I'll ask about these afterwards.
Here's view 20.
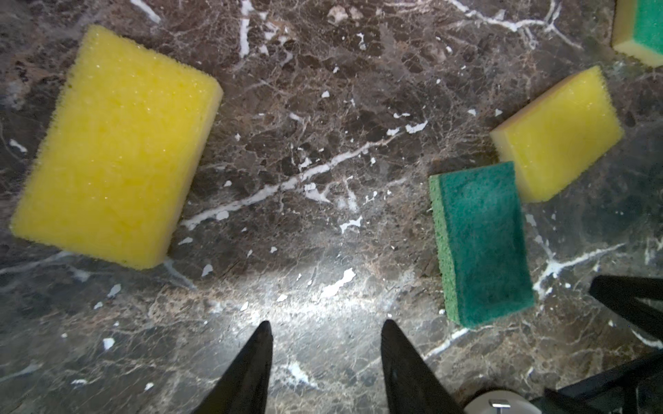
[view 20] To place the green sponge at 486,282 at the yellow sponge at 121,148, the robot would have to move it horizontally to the left in the image.
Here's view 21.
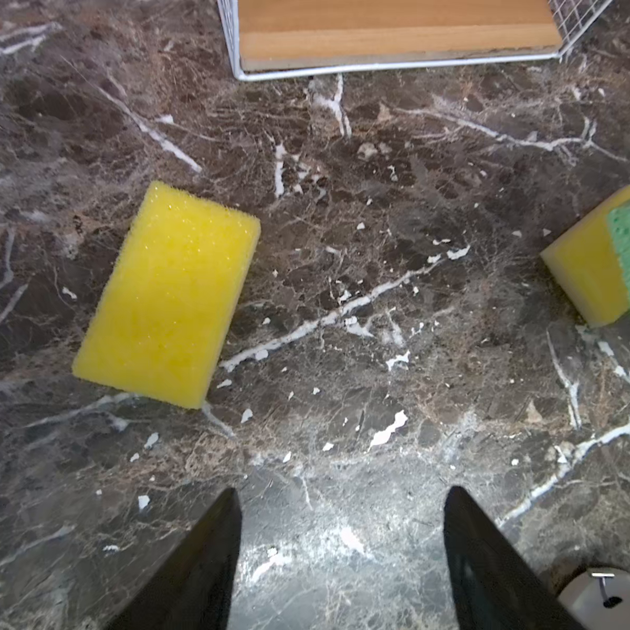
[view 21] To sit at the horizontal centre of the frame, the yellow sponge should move right.
